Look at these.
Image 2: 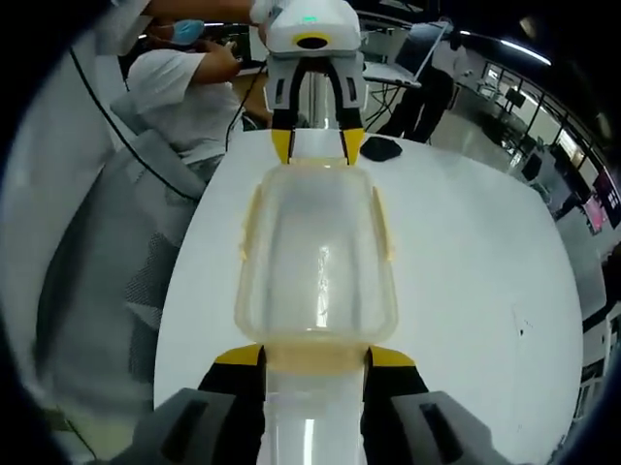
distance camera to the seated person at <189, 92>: 45.6cm
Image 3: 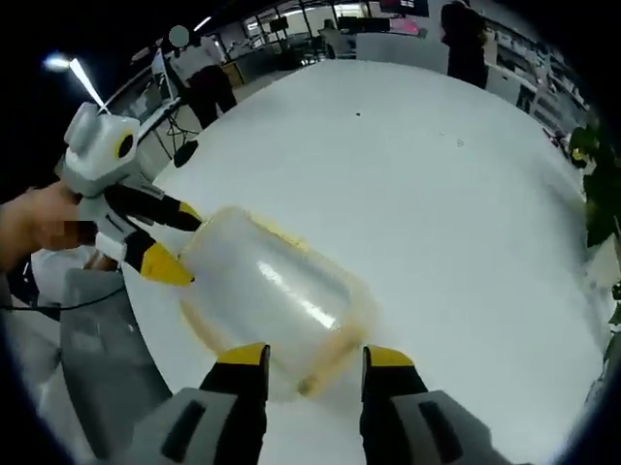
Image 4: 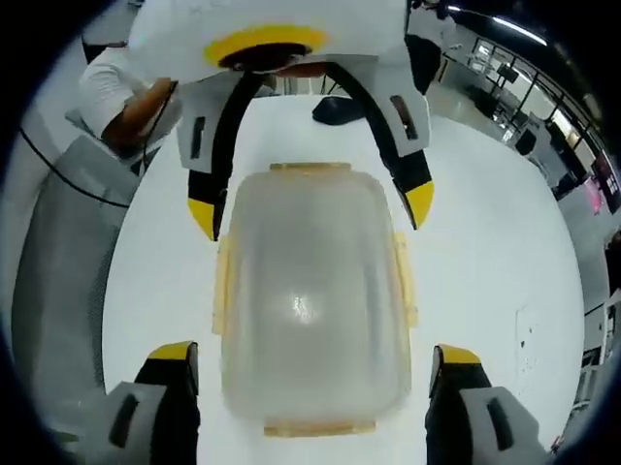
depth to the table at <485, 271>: 19.8cm
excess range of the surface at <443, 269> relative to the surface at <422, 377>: 4.7cm
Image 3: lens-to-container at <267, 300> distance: 21.7cm
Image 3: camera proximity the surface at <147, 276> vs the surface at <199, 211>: the surface at <147, 276>
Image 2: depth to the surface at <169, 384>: 17.1cm
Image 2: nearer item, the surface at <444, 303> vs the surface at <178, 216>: the surface at <444, 303>
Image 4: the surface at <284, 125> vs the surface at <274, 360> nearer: the surface at <274, 360>
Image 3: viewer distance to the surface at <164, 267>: 13.5cm
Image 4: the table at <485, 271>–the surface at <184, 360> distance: 31.7cm
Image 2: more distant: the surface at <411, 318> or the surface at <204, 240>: the surface at <204, 240>
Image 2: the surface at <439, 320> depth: 22.4cm
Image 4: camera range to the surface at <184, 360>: 7.0cm
